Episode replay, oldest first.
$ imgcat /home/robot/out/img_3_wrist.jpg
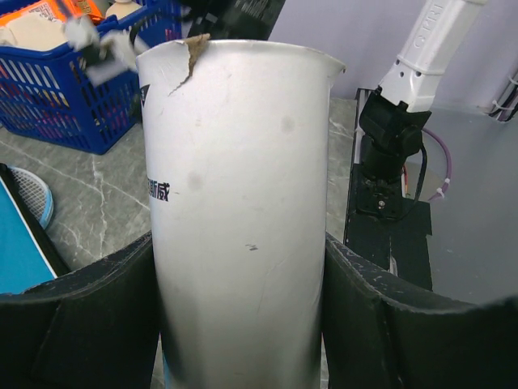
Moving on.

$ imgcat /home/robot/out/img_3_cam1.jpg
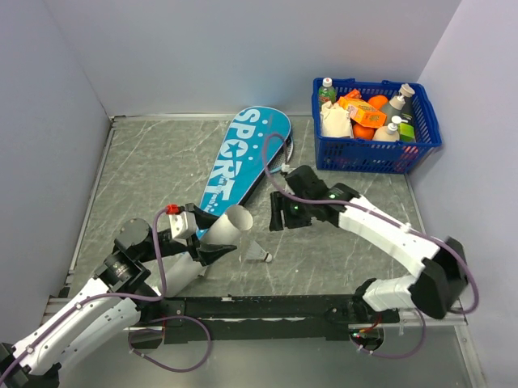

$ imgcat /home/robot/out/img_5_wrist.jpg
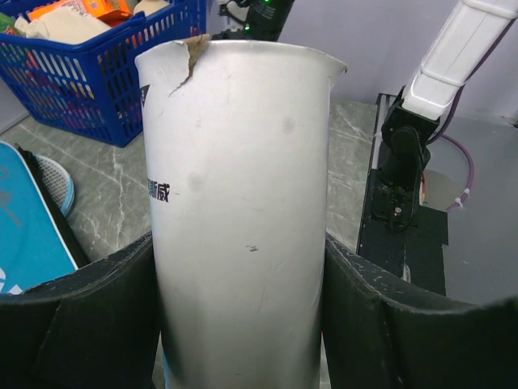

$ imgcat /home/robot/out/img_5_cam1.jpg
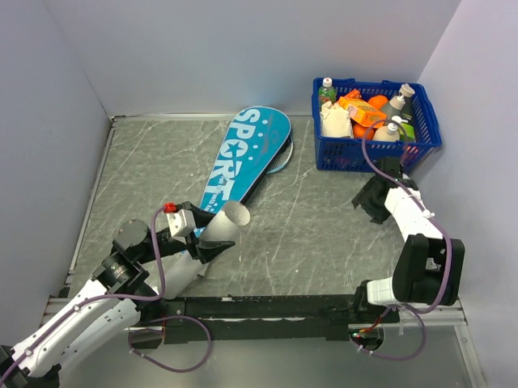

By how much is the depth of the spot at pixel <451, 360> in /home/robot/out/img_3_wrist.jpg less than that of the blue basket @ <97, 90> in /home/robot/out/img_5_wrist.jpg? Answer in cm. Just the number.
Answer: 44.6
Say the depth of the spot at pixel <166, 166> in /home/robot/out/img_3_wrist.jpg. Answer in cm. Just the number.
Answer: 9.0
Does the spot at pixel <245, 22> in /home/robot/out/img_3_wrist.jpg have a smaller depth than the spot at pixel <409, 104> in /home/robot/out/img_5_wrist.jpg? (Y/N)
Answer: Y.
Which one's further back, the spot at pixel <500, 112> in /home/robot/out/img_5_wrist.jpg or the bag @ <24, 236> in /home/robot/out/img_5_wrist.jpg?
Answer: spot at pixel <500, 112> in /home/robot/out/img_5_wrist.jpg
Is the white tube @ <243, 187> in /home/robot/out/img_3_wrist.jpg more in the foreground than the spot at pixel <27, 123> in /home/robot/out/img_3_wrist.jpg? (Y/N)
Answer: Y.
